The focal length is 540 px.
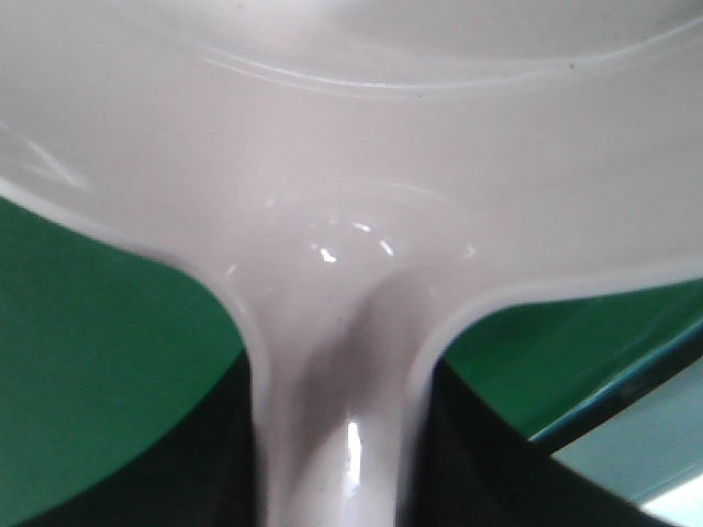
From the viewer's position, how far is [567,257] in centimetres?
12.0

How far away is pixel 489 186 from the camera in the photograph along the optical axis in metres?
0.12

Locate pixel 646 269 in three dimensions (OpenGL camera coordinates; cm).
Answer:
(7.3, -0.7, -12.9)

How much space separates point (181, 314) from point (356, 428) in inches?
4.27

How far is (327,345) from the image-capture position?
107 mm

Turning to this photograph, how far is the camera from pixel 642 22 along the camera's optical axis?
109mm

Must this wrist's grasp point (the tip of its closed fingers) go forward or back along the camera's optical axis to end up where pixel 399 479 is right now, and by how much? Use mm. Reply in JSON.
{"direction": "back", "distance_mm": 21}

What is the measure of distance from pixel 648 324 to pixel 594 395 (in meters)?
0.03

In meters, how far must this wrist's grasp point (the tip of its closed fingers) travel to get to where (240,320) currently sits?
0.03

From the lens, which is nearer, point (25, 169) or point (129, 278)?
point (25, 169)

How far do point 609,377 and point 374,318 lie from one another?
4.48 inches

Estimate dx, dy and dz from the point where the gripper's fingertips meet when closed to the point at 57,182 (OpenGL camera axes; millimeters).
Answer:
(-65, 43, -5)

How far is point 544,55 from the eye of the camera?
0.11 metres

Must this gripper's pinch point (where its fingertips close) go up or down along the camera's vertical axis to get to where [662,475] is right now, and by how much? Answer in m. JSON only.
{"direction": "down", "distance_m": 0.043}

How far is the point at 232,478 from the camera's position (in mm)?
85

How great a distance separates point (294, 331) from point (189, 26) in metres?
0.07

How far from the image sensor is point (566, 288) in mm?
133

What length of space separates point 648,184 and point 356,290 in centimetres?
6.3

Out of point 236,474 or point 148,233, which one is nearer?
point 236,474

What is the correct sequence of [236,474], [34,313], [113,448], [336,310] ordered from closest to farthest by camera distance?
1. [236,474]
2. [336,310]
3. [34,313]
4. [113,448]

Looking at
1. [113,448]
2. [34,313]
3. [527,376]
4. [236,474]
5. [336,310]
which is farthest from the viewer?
[113,448]

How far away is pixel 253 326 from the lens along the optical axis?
111 mm

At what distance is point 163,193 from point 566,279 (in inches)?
3.68

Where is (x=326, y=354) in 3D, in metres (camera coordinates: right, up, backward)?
(-0.002, -0.023, -0.106)

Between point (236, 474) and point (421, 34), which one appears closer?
point (236, 474)

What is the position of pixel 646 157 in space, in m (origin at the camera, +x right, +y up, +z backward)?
(0.063, 0.017, -0.111)

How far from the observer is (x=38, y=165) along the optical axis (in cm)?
12.2
